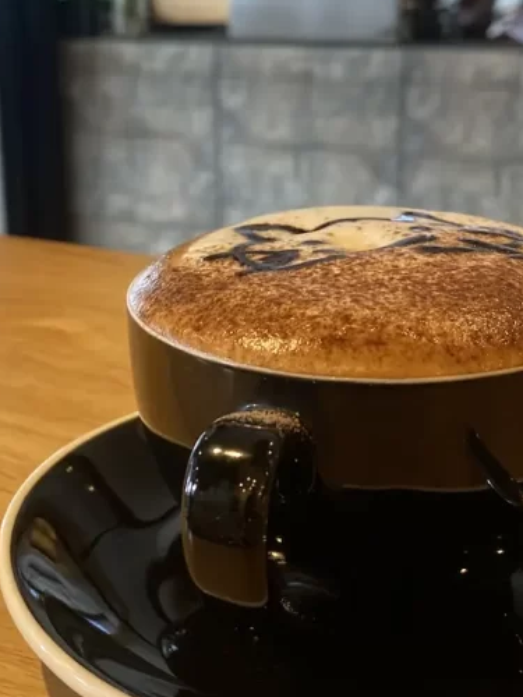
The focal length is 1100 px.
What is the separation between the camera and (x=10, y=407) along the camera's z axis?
563 millimetres

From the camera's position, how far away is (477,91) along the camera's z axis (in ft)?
6.86

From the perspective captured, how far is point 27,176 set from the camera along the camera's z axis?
2584mm

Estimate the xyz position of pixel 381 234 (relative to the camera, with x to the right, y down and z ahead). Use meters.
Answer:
(0.04, -0.04, 0.38)

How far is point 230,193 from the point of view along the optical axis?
7.80 ft

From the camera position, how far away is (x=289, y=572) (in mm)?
333

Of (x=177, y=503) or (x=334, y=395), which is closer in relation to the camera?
(x=334, y=395)

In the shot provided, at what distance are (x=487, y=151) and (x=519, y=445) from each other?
1.88m

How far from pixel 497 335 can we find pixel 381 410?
0.04 meters

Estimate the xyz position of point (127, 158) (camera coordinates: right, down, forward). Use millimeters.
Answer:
(-309, -439, 2497)

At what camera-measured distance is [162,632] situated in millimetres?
333

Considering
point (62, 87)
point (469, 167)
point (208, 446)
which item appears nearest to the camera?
point (208, 446)

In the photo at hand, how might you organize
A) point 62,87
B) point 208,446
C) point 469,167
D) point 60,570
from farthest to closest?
point 62,87, point 469,167, point 60,570, point 208,446

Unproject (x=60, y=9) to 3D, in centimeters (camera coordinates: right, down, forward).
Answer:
(-47, -80, 251)

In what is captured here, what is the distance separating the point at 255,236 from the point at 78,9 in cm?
230

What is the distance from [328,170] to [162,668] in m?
2.00

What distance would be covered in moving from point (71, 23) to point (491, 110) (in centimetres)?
104

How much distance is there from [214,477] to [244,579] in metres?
0.03

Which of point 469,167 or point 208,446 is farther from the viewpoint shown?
point 469,167

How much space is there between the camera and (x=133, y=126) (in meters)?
2.47

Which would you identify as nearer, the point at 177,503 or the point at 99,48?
the point at 177,503

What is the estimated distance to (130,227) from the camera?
2547 millimetres

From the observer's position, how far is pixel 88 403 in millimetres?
567
